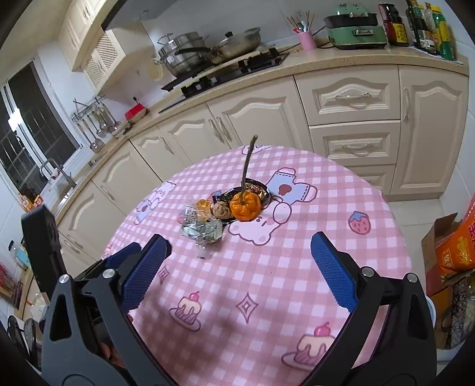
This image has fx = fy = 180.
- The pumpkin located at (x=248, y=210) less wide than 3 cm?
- no
